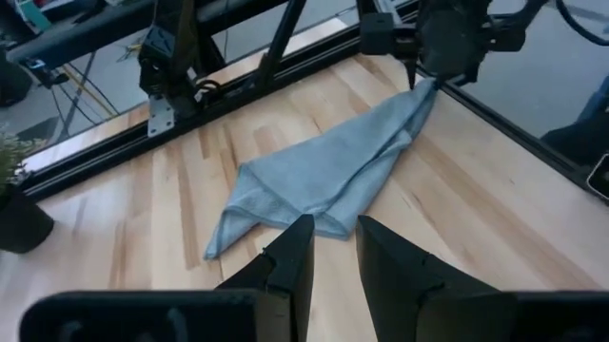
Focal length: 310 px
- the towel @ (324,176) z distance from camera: 37.2 cm.
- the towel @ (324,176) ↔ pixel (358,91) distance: 18.7 cm.
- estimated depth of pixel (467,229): 29.7 cm.
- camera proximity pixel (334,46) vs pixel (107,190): Pixel (107,190).
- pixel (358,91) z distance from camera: 48.8 cm.
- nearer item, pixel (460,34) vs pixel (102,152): Pixel (460,34).
